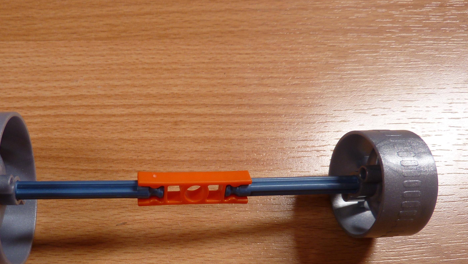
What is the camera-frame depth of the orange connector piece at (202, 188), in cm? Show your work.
Opposite edges: (137, 184), (251, 183)
Physical size parallel to the image plane ≈ 3.8 cm
Apparent size = √((251 - 137)² + (184 - 183)²) = 114 px
Focal length ≈ 440 px
Distance from the camera = focal length × physical size / apparent size = 440 × 3.8 / 114 = 14.7 cm
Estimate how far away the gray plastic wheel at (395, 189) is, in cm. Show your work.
Opposite edges: (328, 174), (437, 174)
Physical size parallel to the image plane ≈ 3.8 cm
Apparent size = 437 - 328 = 109 px
Distance from the camera = focal length × physical size / apparent size = 440 × 3.8 / 109 = 15.3 cm
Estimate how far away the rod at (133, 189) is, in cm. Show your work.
Opposite edges: (15, 191), (358, 185)
Physical size parallel to the image plane ≈ 11.4 cm
Apparent size = √((358 - 15)² + (191 - 185)²) = 343 px
Distance from the camera = focal length × physical size / apparent size = 440 × 11.4 / 343 = 14.6 cm
